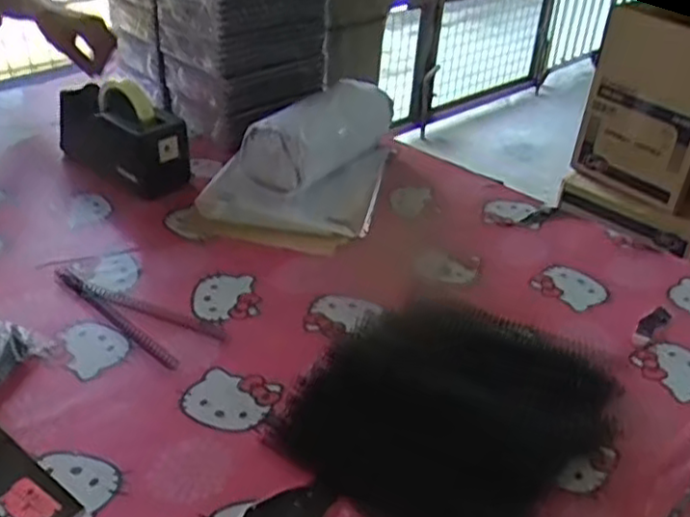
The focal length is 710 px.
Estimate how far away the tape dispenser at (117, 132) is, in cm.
94.5
